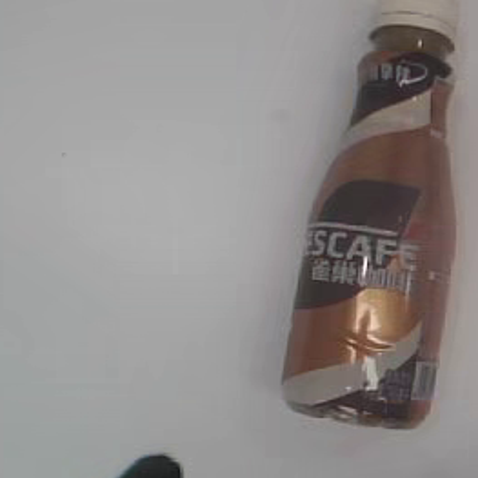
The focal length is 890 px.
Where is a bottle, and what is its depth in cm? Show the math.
Position in the image: (378, 239)
Edges: (320, 192), (452, 214)
Span in pixels = √((452 - 320)² + (214 - 192)²) = 134 px
Real span ≈ 5.0 cm
Depth = focal length · real span / span in pixels = 890 · 5.0 / 134 = 33.2 cm
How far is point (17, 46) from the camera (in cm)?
36.7
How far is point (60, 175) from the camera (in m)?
0.37
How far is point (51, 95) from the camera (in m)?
0.37
